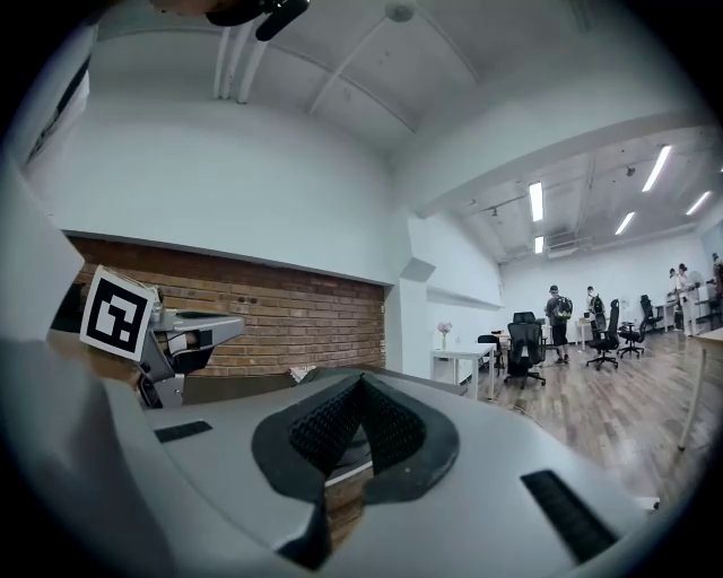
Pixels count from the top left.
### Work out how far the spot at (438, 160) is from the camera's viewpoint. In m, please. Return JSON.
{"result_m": 1.29}

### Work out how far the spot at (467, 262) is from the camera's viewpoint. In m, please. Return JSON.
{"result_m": 2.76}

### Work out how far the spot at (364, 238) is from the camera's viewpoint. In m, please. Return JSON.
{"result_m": 1.36}

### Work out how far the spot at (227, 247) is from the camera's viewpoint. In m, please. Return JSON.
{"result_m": 0.75}

